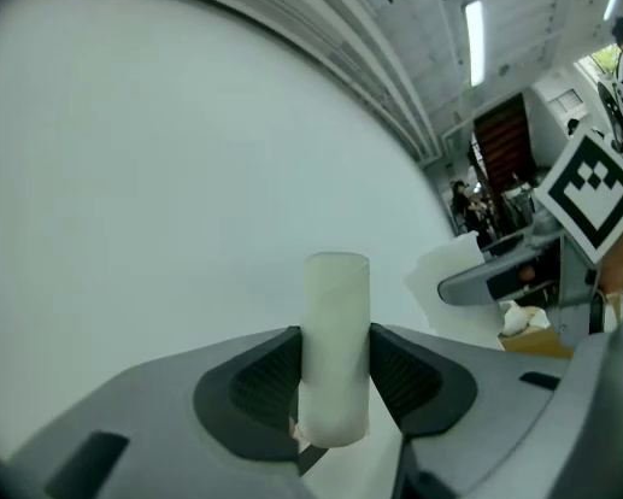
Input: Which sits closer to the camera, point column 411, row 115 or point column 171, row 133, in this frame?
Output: Point column 171, row 133.
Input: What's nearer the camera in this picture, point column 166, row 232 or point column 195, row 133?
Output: Point column 166, row 232.
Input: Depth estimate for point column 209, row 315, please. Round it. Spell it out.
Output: Eighteen centimetres.
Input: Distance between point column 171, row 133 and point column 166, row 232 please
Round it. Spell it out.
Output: Sixteen centimetres.
